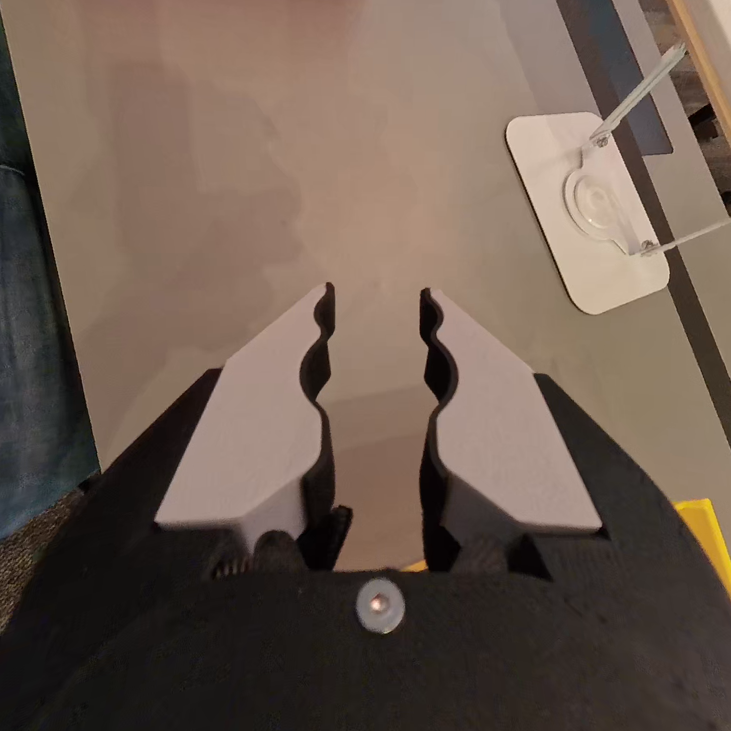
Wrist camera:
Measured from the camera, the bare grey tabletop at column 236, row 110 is 307 mm away.
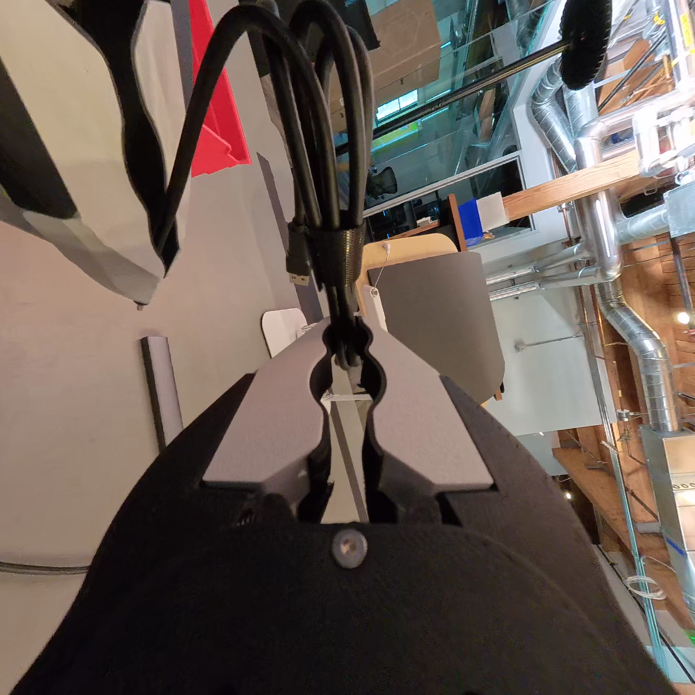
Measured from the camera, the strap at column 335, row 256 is 99 mm away.
